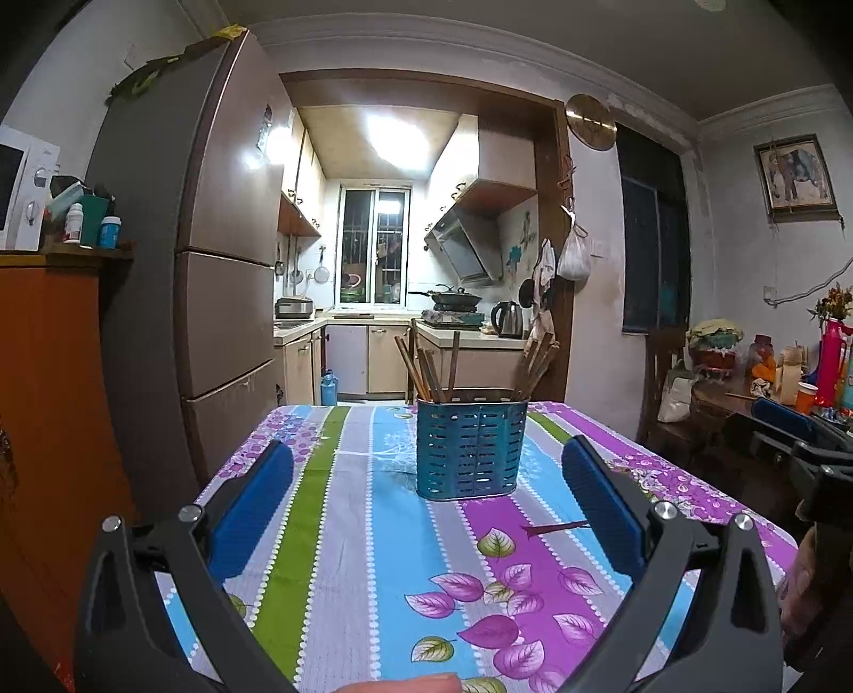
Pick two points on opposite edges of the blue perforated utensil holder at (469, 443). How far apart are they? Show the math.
Actual size ~ 14.2 cm
Opposite edges: (416, 445), (522, 445)
Size in the image = 522 - 416 = 106 px
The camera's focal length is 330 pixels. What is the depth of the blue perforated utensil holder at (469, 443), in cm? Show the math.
Distance from the camera = focal length * actual size / size in the image = 330 * 14.2 / 106 = 44.2 cm
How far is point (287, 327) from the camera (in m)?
2.131
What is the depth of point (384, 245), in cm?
348.5
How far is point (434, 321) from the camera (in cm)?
222.9
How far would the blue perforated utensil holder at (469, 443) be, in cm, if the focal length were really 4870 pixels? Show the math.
Distance from the camera = focal length * actual size / size in the image = 4870 * 14.2 / 106 = 652.4 cm
